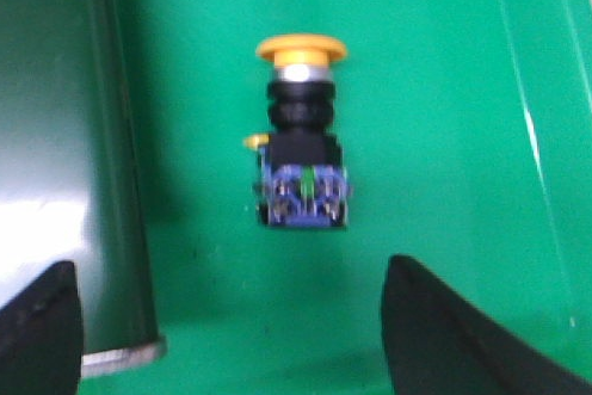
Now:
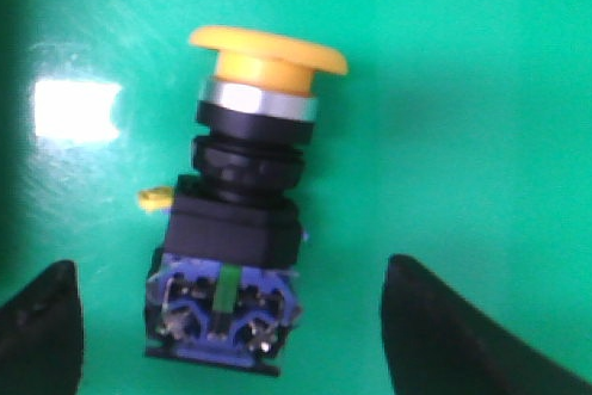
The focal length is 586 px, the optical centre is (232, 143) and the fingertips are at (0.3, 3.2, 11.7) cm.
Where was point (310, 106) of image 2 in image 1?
[333, 74]
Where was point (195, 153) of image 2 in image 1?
[271, 115]
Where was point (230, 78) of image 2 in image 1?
[287, 64]
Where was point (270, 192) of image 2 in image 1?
[319, 126]
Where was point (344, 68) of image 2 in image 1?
[345, 53]
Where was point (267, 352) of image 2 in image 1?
[337, 219]
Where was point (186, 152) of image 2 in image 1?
[264, 117]
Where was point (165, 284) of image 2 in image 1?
[272, 185]
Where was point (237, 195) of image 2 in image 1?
[302, 129]
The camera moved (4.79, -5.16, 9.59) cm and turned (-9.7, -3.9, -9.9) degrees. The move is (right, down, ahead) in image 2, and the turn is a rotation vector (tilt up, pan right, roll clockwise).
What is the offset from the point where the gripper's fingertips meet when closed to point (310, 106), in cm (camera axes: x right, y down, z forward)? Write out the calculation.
Same point in image 1: (333, 74)
Lens distortion: small
With the camera's turn undone = (333, 74) rotated by (9.7, 3.9, 9.9) degrees = (398, -8)
Parallax in y = -8 − 106 = -114 px
Pixels from centre = -8 − 143 = -151 px
Depth = (focal length × move down − pixels from centre × move ahead) / parallax = (586 × (-5.16) − (-151) × 9.59) / (-114) = (-3023.76 − (-1448.09)) / (-114) = -1575.67 / (-114) = 13.8 cm
Right of the camera = (x − centre x) × depth / focal length = (310 − 232) × 13.8 / 586 = 1.8 cm
Down from the camera = (y − centre y) × depth / focal length = (106 − 143) × 13.8 / 586 = -0.9 cm
Offset = (right, down, depth) − fingertips = (1.8, -0.9, 13.8) − (0.3, 3.2, 11.7) = (1.5, -4.1, 2.1) cm
Would the fingertips close on that exact spot? no
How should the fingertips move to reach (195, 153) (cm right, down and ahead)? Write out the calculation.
Same point in image 1: (271, 115)
Lens distortion: small
With the camera's turn undone = (271, 115) rotated by (9.7, 3.9, 9.9) degrees = (326, 25)
Parallax in x = 326 − 195 = 131 px
Pixels from centre = 326 − 232 = 94 px
Depth = (focal length × move right − pixels from centre × move ahead) / parallax = (586 × 4.79 − 94 × 9.59) / 131 = (2806.94 − 901.46) / 131 = 1905.48 / 131 = 14.5 cm
Right of the camera = (x − centre x) × depth / focal length = (195 − 232) × 14.5 / 586 = -0.9 cm
Down from the camera = (y − centre y) × depth / focal length = (153 − 143) × 14.5 / 586 = 0.2 cm
Offset = (right, down, depth) − fingertips = (-0.9, 0.2, 14.5) − (0.3, 3.2, 11.7) = (-1.2, -3.0, 2.8) cm
Would the fingertips close on that exact spot? no
